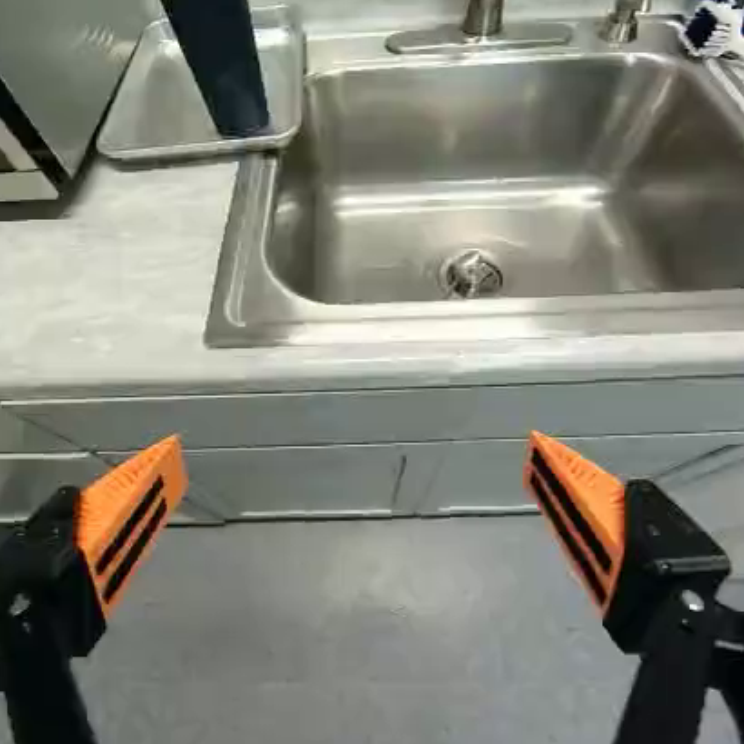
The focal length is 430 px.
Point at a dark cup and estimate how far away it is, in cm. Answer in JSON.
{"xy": [227, 66], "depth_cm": 45.6}
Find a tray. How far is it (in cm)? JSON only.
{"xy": [158, 118], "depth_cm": 55.9}
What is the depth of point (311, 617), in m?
0.992
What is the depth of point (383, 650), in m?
0.956
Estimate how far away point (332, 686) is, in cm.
92.7
